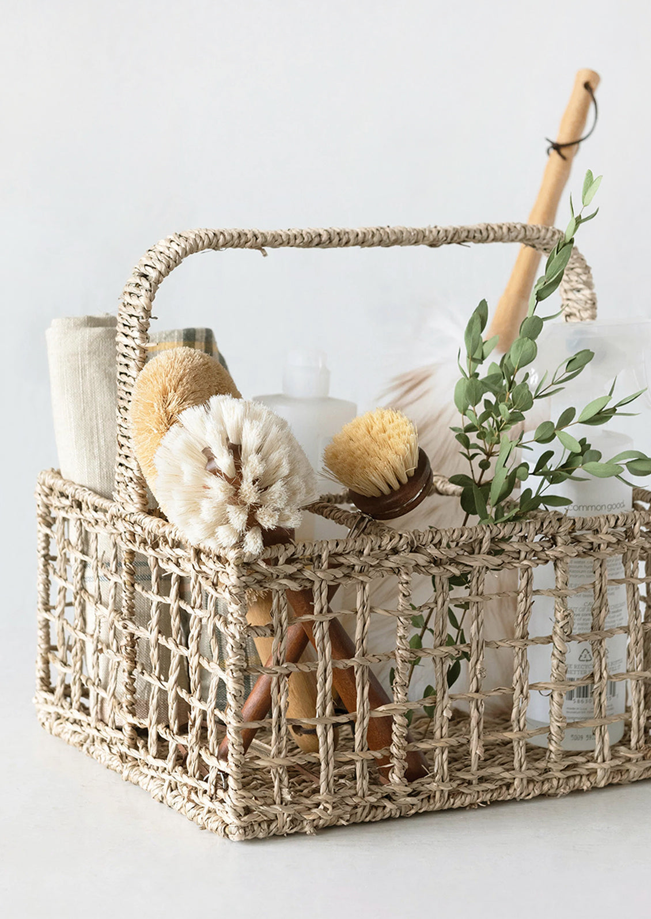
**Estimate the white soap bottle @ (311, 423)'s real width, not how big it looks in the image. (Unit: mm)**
64 millimetres wide.

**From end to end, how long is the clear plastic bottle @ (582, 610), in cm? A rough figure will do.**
It's about 19 centimetres long.

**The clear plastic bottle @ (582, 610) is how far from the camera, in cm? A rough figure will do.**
104 centimetres from the camera.

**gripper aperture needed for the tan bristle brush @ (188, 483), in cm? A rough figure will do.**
About 8 centimetres across.

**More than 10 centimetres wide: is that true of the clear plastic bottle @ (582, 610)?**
nope

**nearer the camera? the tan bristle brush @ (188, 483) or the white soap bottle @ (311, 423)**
It looks like the tan bristle brush is nearer.

